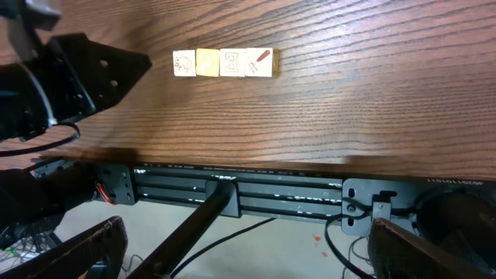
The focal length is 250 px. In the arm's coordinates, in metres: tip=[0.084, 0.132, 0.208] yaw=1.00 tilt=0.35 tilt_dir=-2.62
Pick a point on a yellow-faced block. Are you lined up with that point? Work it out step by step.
Yellow-faced block: pixel (207, 55)
Going straight down, the gripper lands at: (305, 120)
Error right in the image ≈ -0.113 m
Error up in the image ≈ 0.074 m
Image right, in the arm's axes = (cos(yaw), sin(yaw)) = (cos(1.00), sin(1.00)) = (0.540, 0.841)
Image up, in the arm's axes = (-sin(yaw), cos(yaw)) = (-0.841, 0.540)
Move = error right × image right + error up × image up = -0.113 × (0.540, 0.841) + 0.074 × (-0.841, 0.540) = (-0.123, -0.055) m
Target = tip + move = (0.084, 0.132) + (-0.123, -0.055) = (-0.039, 0.077) m
Distance to move = √((-0.123)² + (-0.055)²) = 0.135 m
Lined up (within 0.02 m)? 0.135 ≥ 0.02, so no
